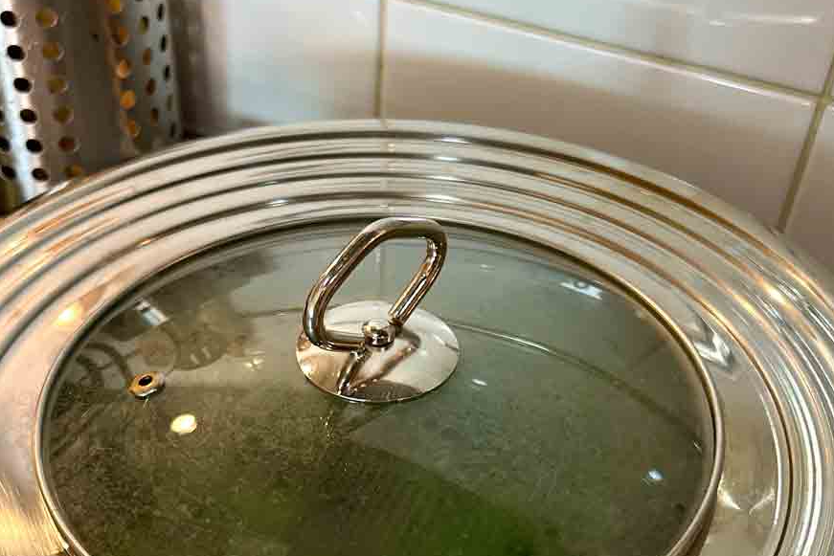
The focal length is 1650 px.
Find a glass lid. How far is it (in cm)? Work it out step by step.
Location: (380, 455)
Edge pixels: (40, 455), (716, 450)
Apparent span = √((716 - 40)² + (455 - 450)²) = 676 px
True span ≈ 22.1 cm
Distance = focal length · true span / apparent span = 1650 · 22.1 / 676 = 53.9 cm
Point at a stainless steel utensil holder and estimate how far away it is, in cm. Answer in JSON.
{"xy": [40, 34], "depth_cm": 66.2}
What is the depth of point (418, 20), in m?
0.708
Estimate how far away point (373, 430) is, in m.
0.545
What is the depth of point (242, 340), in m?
0.578
